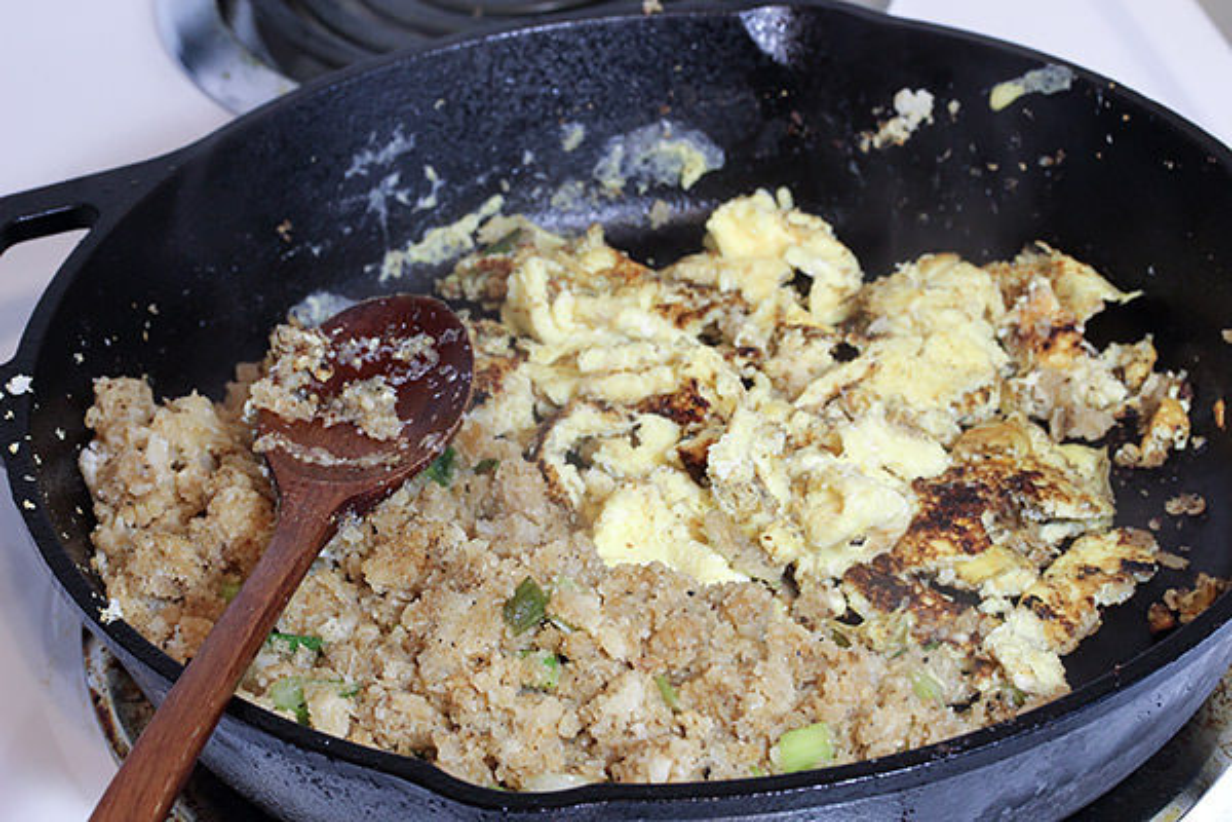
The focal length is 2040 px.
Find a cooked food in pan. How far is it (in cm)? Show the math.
Position in the image: (680, 512)
Edge pixels: (105, 578), (1181, 446)
Apparent size = √((1181 − 105)² + (578 − 446)²) = 1084 px
Real size ≈ 23.1 cm
Depth = focal length × real size ÷ apparent size = 2040 × 23.1 ÷ 1084 = 43.5 cm
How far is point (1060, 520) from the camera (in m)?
0.445
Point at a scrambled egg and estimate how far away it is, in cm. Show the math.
Position in the image: (830, 426)
Edge pixels: (442, 284), (1150, 543)
Apparent size = √((1150 − 442)² + (543 − 284)²) = 754 px
Real size ≈ 17.1 cm
Depth = focal length × real size ÷ apparent size = 2040 × 17.1 ÷ 754 = 46.3 cm
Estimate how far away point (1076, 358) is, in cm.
46.9
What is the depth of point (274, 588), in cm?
37.7
